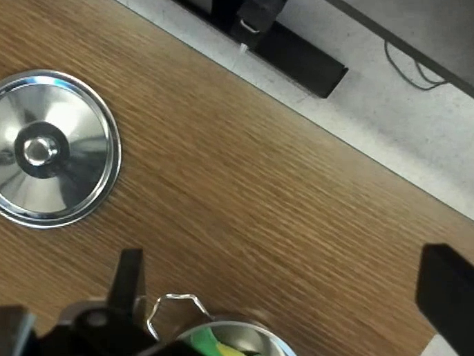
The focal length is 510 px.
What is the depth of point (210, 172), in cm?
31.9
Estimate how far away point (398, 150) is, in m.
1.004
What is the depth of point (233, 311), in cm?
33.1
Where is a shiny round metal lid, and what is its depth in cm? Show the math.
Pixel: (43, 145)
Opposite edges: (22, 72), (63, 225)
Size in pixels = sqrt((63 - 22)^2 + (225 - 72)^2) = 158 px
Actual size: about 9.7 cm
Depth = focal length * actual size / size in pixels = 510 * 9.7 / 158 = 31.3 cm
